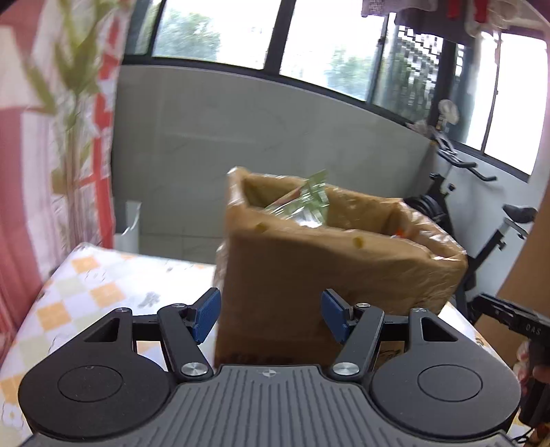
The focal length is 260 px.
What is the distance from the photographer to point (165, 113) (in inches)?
46.56

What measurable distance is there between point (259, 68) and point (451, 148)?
54.23 inches

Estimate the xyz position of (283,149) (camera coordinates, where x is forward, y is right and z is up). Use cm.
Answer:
(146.9, 8.1, 49.4)

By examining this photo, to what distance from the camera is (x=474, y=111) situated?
1398 millimetres

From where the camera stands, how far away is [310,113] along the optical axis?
1402 mm

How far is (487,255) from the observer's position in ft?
3.537

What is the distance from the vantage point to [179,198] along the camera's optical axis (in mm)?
1444

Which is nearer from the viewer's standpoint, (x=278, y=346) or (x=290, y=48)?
(x=278, y=346)

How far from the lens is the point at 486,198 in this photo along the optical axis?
49.76 inches

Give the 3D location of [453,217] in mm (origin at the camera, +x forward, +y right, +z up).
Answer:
(1547, 1351, 120)

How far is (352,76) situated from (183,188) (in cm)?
134.7

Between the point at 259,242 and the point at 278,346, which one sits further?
the point at 278,346

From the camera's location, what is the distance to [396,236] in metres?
0.395

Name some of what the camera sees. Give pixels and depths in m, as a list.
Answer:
- tape-wrapped brown cardboard box (320, 268): 0.235 m
- checked-cloth counter (89, 285): 0.369 m
- crinkly green snack packet (309, 201): 0.292 m

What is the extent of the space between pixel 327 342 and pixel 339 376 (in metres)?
0.251

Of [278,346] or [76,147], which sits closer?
[278,346]

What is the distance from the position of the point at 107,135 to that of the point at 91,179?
0.461ft

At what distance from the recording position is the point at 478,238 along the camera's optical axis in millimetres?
1318
